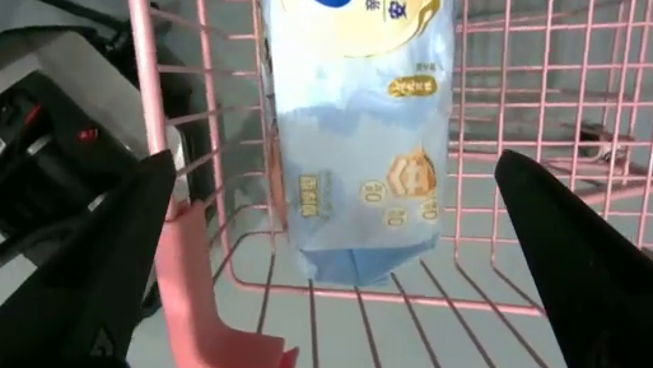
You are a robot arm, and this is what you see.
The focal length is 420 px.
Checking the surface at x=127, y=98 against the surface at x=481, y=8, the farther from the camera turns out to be the surface at x=481, y=8.
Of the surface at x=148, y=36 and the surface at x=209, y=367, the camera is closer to the surface at x=148, y=36.
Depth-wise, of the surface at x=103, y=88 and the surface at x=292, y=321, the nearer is the surface at x=103, y=88.
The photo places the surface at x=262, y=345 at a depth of 20.6 cm.
